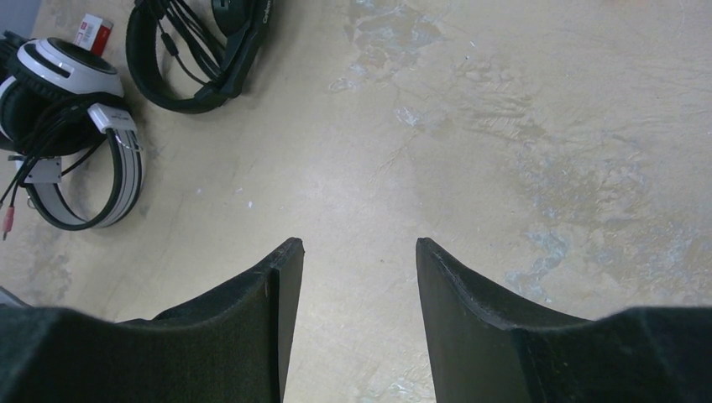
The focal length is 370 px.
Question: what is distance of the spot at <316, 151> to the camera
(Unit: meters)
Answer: Roughly 0.359 m.

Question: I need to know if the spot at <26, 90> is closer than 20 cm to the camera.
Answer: no

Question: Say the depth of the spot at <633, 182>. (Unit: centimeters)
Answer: Maybe 26.6 cm.

